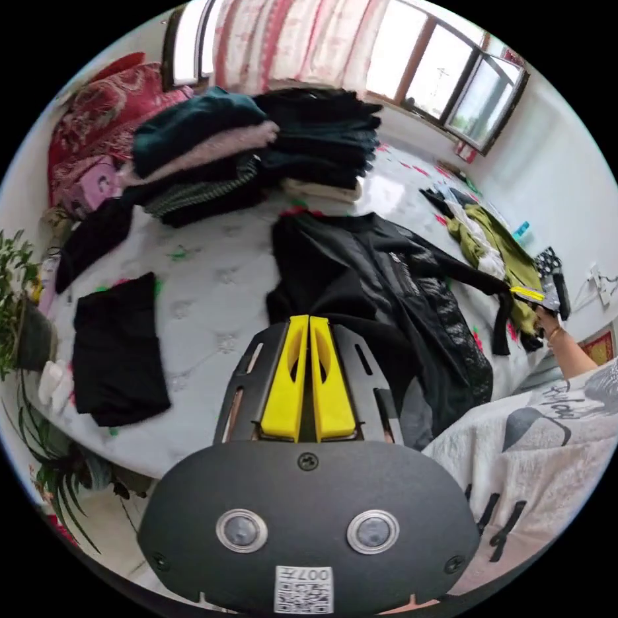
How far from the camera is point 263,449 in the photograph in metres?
0.047

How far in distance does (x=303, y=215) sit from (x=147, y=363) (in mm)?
533

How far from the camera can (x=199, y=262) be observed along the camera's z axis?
419 mm

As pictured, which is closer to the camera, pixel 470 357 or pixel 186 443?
pixel 186 443

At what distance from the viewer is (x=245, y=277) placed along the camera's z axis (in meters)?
0.418

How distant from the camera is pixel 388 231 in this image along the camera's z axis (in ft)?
1.713

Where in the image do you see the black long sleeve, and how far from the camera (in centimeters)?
[383,292], 42.1 centimeters

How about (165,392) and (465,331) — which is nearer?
(165,392)

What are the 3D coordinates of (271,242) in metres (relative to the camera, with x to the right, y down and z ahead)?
(-0.101, -0.178, 0.475)

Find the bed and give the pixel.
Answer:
(211, 292)

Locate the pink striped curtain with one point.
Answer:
(303, 41)

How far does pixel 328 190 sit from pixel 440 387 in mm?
683

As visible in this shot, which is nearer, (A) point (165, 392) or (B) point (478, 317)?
(A) point (165, 392)

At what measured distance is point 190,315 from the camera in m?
0.358

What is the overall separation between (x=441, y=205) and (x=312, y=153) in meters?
0.779

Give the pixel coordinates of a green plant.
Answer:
(9, 292)

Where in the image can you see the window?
(449, 74)

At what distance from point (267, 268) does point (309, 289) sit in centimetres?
12.3

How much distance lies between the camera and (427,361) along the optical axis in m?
0.372

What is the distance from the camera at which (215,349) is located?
0.339 m

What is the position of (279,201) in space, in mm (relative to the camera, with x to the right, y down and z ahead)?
(-100, -361, 564)

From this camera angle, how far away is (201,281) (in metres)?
0.396
